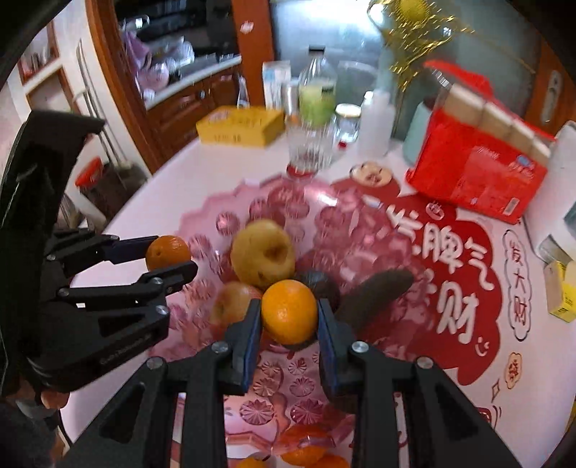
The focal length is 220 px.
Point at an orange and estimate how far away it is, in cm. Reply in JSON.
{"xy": [288, 304], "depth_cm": 10.6}
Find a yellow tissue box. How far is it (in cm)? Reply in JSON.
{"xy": [226, 125], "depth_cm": 39.5}
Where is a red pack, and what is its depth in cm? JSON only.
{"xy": [464, 166], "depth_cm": 23.4}
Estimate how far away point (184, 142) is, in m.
1.16
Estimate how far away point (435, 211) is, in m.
0.30
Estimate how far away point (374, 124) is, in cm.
32.6
